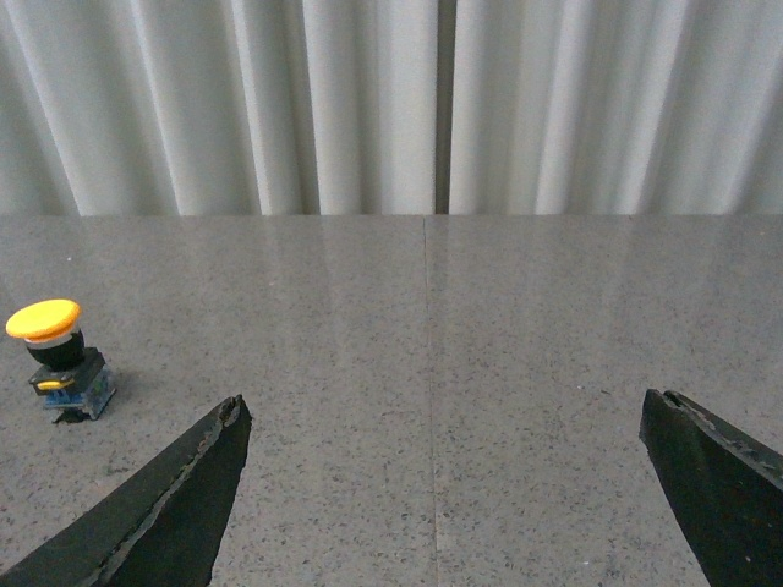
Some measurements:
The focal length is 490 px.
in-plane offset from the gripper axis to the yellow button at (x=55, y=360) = 21.7 cm to the left, then 11.3 cm down
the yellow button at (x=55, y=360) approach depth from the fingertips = 16.3 cm
